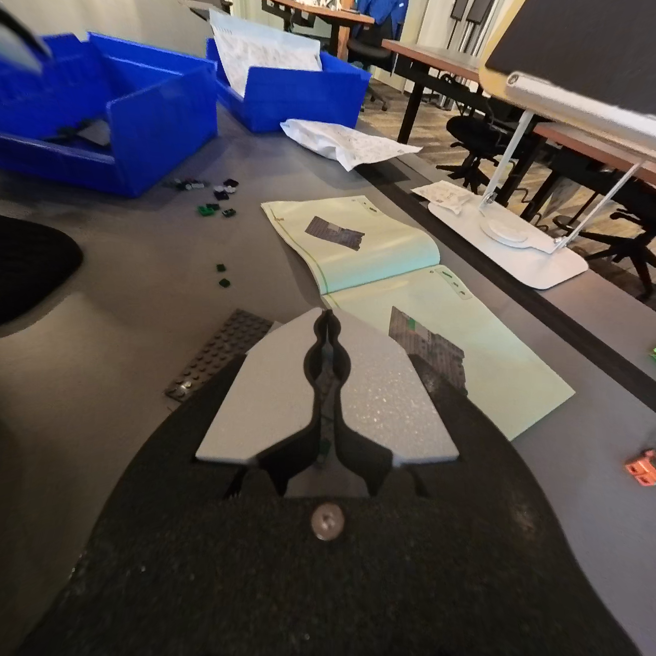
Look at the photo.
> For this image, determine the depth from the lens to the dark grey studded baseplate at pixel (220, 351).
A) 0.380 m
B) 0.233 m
B
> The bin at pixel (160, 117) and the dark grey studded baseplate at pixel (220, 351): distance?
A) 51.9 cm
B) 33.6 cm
B
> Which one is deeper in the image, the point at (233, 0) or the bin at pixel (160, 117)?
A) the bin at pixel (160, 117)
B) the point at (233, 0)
B
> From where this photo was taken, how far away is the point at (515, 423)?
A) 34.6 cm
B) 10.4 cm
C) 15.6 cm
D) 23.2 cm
D
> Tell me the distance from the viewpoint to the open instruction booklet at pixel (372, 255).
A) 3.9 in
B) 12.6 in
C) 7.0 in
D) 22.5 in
B
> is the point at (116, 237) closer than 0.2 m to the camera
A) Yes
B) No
B
